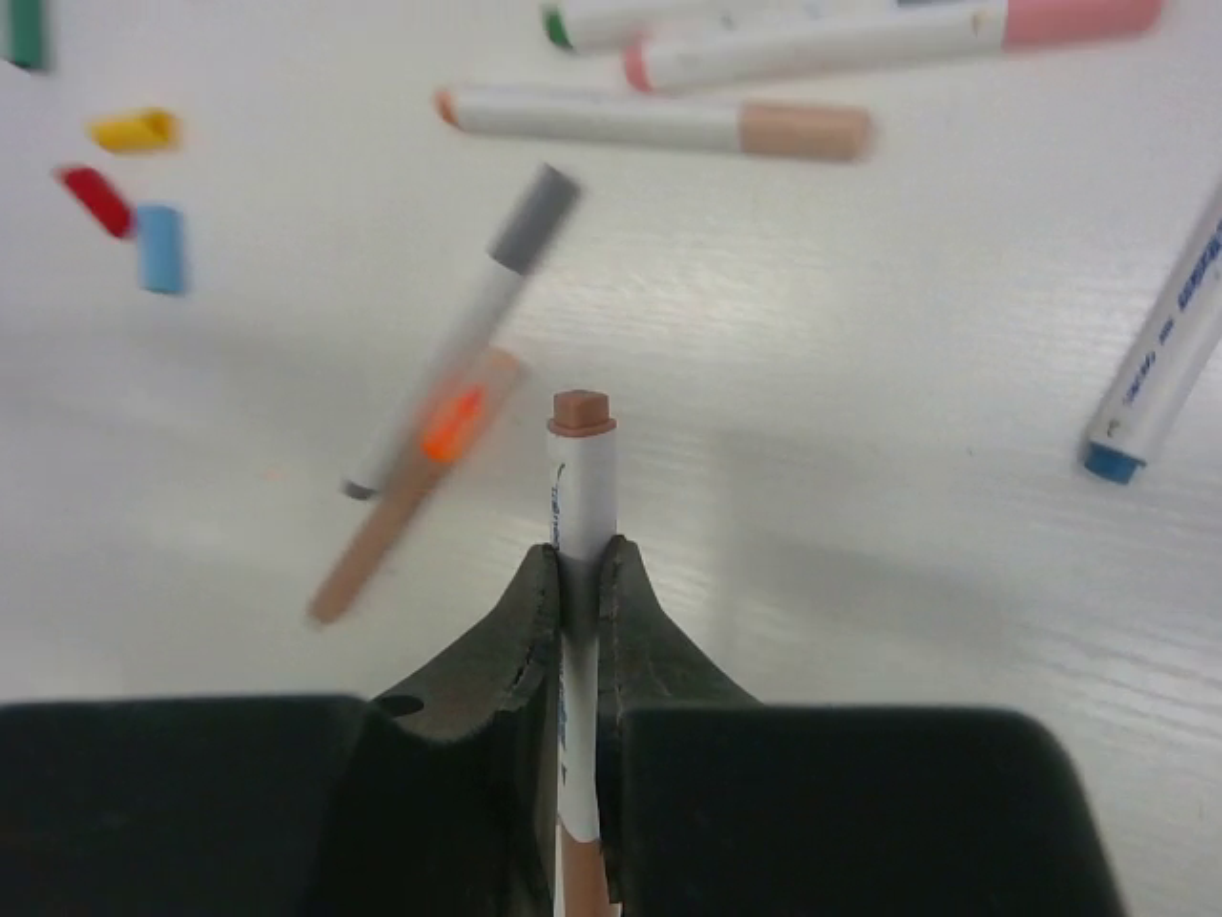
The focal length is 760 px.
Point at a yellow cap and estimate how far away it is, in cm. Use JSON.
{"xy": [134, 130], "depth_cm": 26.7}
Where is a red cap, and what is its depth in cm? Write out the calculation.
Position in the image: (94, 197)
Edges: (68, 166), (133, 231)
Apparent span = sqrt((133 - 68)^2 + (231 - 166)^2) = 92 px
True span: about 3.5 cm
Distance from the camera = focal length * true span / apparent span = 760 * 3.5 / 92 = 28.9 cm
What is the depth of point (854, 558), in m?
0.201
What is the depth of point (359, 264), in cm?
24.7
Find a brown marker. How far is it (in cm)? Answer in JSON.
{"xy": [577, 469], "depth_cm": 13.6}
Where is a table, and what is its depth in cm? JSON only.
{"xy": [879, 575], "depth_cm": 19.9}
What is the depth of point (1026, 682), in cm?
18.9
